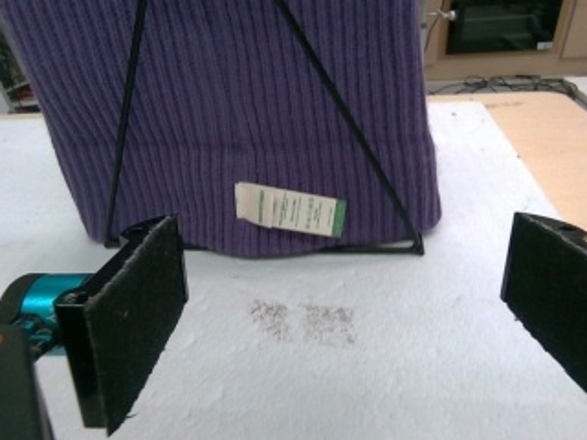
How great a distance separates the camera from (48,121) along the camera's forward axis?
0.215 m

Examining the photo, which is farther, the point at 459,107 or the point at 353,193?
the point at 459,107

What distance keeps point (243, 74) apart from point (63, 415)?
16.4cm

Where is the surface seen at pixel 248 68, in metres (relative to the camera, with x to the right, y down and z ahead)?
(-0.021, -0.070, 0.184)

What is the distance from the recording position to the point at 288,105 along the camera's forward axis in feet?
0.624

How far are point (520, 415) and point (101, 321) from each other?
0.480 feet

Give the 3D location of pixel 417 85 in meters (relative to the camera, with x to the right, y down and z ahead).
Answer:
(0.057, -0.062, 0.180)

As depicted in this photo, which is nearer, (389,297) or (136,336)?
(136,336)

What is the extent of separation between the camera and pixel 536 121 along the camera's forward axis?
389mm

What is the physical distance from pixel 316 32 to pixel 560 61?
2760 mm

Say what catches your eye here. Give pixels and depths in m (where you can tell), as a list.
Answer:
- black wire stand (373,160)
- small label (288,209): 0.210 m

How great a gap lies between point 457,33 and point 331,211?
2.556 meters

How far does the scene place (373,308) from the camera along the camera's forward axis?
0.190 meters

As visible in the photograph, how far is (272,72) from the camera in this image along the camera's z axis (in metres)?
0.183

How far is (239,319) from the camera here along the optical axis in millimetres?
193

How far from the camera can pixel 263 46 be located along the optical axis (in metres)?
0.178

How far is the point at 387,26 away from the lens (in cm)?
16.9

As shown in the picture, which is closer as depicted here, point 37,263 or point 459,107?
point 37,263
